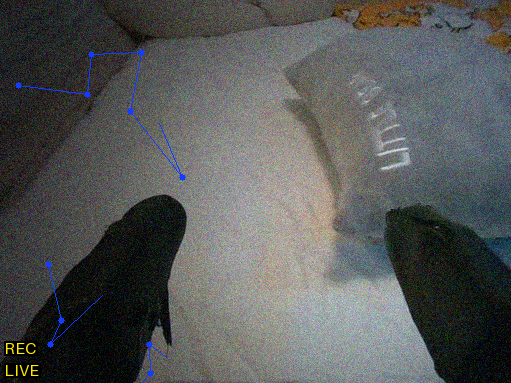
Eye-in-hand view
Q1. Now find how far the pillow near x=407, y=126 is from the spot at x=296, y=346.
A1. 20.0 cm

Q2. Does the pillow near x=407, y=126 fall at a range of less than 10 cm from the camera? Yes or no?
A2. No

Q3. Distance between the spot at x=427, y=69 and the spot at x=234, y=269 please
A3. 26.1 cm

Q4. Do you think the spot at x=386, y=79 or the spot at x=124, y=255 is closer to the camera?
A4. The spot at x=124, y=255

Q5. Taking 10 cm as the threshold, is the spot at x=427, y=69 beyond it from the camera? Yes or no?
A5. Yes

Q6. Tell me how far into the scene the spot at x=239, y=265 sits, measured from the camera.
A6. 32.2 cm

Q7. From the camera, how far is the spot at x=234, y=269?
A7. 31.9 cm

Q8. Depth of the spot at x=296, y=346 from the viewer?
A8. 26.4 cm

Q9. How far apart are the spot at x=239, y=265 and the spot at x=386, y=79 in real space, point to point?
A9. 23.2 cm

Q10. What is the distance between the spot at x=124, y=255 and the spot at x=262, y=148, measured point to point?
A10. 43.0 cm

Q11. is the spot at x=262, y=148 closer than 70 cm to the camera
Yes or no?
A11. Yes

